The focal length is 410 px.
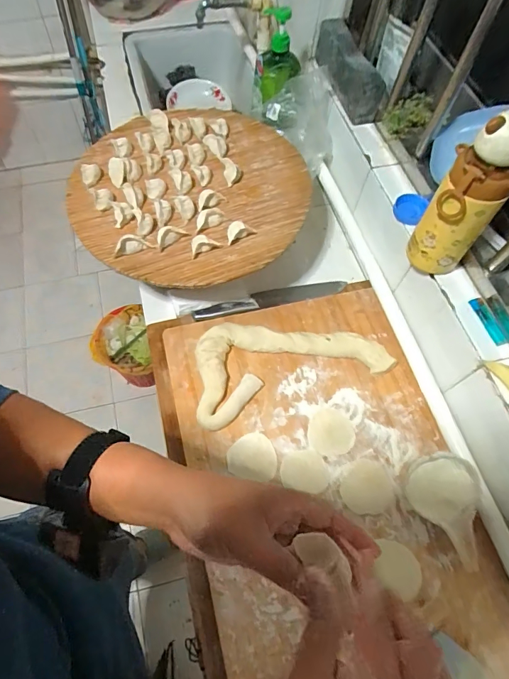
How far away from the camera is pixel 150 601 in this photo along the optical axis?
1.136 metres

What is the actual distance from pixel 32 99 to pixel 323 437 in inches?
64.83

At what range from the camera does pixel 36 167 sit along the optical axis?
174.6 cm

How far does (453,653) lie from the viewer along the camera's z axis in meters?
0.508

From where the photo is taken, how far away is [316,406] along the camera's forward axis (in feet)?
2.170

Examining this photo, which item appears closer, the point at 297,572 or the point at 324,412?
the point at 297,572

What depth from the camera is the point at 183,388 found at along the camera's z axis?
66.0 cm

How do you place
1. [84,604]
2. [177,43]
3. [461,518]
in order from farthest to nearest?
[177,43] → [461,518] → [84,604]

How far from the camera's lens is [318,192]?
2.934ft

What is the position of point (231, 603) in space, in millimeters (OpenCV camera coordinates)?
(-33, 347, 526)

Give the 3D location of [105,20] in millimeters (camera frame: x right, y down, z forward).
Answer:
(-432, -910, 1160)

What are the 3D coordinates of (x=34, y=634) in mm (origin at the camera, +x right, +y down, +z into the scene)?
(-143, 191, 250)

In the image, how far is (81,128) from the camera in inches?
61.39

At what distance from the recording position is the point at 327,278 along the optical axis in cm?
80.6

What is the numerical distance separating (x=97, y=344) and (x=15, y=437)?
1018 mm

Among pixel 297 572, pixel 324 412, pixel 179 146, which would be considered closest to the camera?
pixel 297 572

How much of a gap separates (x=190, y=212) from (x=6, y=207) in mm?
1550

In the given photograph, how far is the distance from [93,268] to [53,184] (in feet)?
1.659

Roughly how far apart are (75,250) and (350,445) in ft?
4.789

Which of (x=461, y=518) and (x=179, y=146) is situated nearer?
(x=461, y=518)

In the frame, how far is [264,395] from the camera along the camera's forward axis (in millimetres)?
666

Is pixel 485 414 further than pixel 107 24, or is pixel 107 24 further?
pixel 107 24

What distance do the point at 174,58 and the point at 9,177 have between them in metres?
1.034
